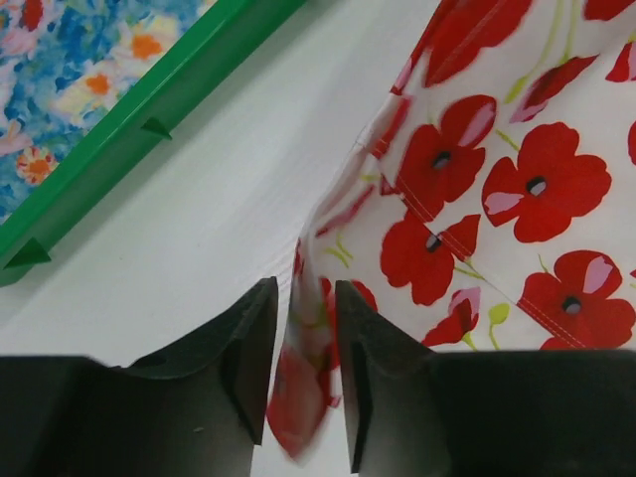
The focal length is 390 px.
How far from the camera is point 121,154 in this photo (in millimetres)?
228

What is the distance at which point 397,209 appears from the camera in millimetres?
220

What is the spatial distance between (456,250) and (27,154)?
0.264m

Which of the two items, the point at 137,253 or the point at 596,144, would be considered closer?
the point at 596,144

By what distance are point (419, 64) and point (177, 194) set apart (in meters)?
0.166

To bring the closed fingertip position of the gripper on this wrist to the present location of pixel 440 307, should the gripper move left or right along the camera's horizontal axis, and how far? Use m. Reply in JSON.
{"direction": "right", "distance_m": 0.073}

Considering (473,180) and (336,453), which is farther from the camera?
(336,453)

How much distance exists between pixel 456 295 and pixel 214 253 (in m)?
0.151

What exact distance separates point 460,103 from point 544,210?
2.84 inches

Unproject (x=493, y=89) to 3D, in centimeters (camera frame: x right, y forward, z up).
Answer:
(8.9, 20.0, 8.0)

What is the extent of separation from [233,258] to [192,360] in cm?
16.9

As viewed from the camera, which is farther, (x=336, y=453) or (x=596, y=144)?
(x=336, y=453)

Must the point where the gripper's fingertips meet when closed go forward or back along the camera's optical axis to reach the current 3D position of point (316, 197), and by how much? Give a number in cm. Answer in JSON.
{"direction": "forward", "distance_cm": 8.5}

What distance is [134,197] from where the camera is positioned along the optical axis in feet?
0.847

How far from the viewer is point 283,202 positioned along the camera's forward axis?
23.9 cm

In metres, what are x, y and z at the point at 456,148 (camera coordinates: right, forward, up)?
(0.073, 0.210, 0.052)

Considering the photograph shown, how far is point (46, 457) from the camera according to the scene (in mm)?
39

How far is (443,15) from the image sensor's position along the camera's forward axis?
0.200m

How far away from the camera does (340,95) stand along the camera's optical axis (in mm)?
226

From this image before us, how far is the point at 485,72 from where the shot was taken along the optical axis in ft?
0.650

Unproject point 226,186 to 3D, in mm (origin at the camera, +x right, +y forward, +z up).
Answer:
(-60, 245, 36)

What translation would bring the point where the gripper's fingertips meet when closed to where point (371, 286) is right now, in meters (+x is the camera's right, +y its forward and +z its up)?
(0.034, 0.072, -0.008)

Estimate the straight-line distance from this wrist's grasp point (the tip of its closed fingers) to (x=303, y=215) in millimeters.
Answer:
94

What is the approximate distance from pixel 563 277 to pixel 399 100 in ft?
0.426

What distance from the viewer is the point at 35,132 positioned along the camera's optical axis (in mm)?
236
